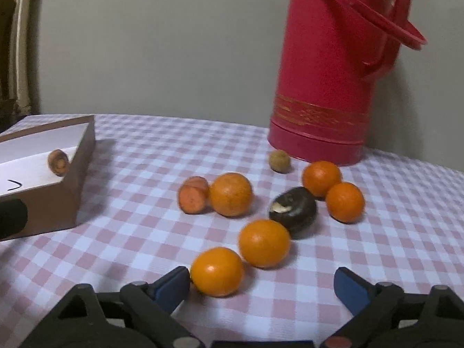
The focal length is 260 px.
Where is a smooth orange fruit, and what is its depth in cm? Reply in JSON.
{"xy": [218, 270], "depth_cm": 14.5}
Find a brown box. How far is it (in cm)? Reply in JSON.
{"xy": [51, 198], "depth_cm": 15.7}
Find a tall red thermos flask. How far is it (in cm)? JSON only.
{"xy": [347, 23], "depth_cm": 23.3}
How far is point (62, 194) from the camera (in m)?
0.16
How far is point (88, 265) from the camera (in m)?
0.15
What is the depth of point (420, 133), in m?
0.43
